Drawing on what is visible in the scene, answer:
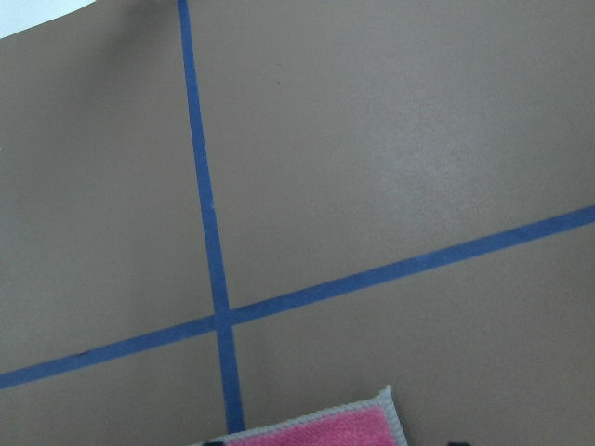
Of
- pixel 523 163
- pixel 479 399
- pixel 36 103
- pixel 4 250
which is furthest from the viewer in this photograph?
pixel 36 103

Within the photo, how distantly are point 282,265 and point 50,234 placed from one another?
188mm

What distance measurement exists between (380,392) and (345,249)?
8.6 cm

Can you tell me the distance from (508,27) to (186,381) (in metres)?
0.343

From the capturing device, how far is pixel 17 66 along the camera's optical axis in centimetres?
45.1

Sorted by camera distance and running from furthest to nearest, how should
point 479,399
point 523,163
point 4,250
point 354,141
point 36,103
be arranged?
point 36,103 → point 4,250 → point 354,141 → point 523,163 → point 479,399

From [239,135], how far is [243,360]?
172mm

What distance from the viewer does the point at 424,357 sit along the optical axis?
9.04 inches

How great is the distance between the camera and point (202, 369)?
9.90 inches

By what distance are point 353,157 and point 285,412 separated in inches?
6.71

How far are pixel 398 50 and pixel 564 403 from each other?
0.880 ft

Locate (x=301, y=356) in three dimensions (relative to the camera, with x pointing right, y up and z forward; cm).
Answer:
(0.2, -7.6, 24.3)

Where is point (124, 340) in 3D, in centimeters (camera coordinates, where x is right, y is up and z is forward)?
(-11.0, -7.5, 27.1)

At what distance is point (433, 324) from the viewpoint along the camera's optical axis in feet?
0.776

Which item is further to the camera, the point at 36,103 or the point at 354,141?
the point at 36,103

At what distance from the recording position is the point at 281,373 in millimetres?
240

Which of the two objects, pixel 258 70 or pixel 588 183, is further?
pixel 258 70

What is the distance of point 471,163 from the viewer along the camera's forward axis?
28.0cm

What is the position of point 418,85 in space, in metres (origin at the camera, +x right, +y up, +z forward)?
(0.091, 0.102, 0.321)

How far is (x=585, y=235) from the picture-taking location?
9.54 inches

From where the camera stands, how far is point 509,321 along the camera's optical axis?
229mm

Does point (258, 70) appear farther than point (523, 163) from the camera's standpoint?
Yes

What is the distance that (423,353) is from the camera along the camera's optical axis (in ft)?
0.756
